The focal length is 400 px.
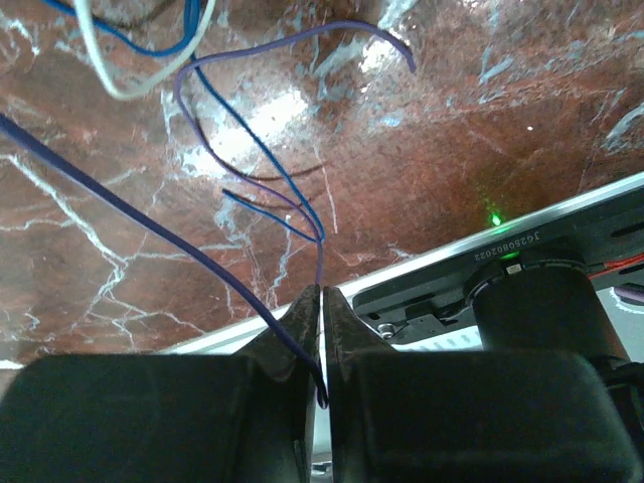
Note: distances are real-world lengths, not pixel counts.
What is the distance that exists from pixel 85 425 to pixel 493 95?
0.520 feet

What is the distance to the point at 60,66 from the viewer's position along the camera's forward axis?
0.138 m

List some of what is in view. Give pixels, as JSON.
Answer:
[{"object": "dark blue wire", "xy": [142, 217]}]

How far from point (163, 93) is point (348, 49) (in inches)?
2.76

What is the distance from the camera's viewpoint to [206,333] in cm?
30.1

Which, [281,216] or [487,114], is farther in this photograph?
[281,216]

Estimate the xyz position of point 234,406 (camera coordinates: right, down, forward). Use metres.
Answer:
(-0.007, 0.013, 0.033)

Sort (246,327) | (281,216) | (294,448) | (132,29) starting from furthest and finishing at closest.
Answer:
(246,327) → (281,216) → (132,29) → (294,448)

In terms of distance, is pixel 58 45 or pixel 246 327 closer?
pixel 58 45

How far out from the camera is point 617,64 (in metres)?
0.137

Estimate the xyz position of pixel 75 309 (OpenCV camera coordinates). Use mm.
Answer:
(-173, 45, 272)

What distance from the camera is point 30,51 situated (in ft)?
0.441

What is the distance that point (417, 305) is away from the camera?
0.259 meters

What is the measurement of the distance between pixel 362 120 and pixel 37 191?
0.156 meters

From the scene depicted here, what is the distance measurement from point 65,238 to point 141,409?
222 millimetres

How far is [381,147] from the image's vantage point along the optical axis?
16.6 centimetres

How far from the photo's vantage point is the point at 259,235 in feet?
0.690

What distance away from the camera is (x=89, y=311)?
27.4 cm
